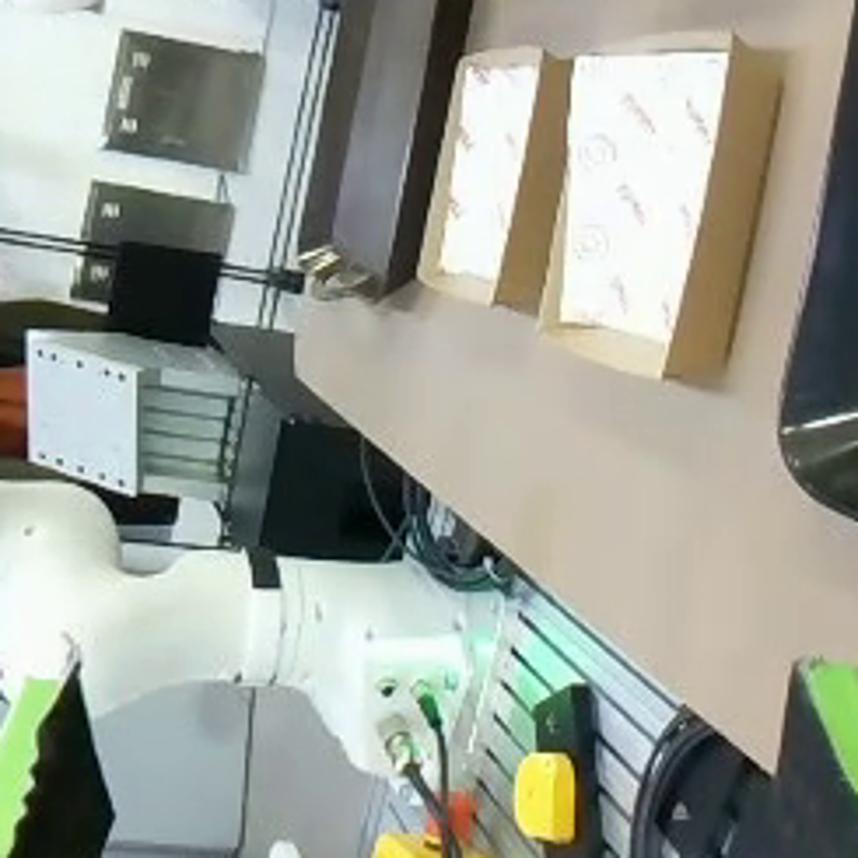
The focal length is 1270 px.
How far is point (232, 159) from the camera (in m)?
4.454
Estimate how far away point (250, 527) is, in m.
1.923
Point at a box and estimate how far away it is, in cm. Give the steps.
Location: (667, 141)
Opposite edges: (636, 371), (683, 35)
Apparent size = √((683 − 636)² + (371 − 35)²) = 339 px
Actual size ≈ 14.8 cm
Depth = focal length × actual size ÷ apparent size = 1270 × 14.8 ÷ 339 = 55.4 cm
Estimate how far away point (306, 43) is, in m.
4.464
